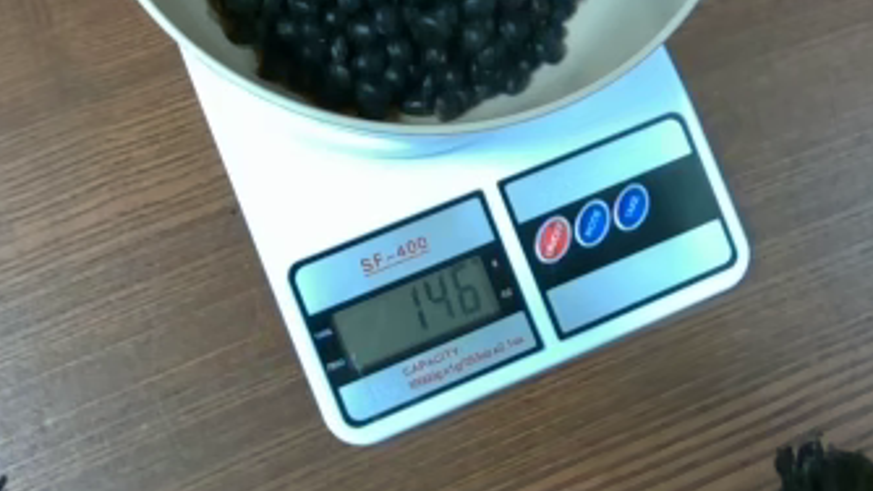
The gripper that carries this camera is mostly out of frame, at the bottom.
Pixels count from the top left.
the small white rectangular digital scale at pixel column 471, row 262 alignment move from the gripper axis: right: 19 millimeters / down: 70 millimeters
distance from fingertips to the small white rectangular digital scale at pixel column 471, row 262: 180 millimeters
